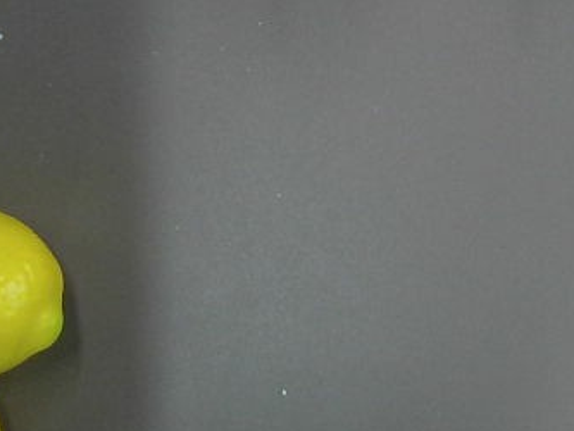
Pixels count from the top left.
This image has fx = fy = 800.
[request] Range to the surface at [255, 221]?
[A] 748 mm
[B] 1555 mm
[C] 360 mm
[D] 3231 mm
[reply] C
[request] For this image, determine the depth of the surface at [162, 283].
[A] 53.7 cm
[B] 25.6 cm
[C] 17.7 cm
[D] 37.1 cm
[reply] D
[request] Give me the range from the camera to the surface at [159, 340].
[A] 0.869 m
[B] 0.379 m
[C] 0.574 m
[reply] B
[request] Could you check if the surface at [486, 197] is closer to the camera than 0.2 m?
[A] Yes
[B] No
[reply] B
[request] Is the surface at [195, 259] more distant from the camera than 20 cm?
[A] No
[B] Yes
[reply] B
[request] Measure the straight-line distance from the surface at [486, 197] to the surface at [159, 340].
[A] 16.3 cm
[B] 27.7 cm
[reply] A
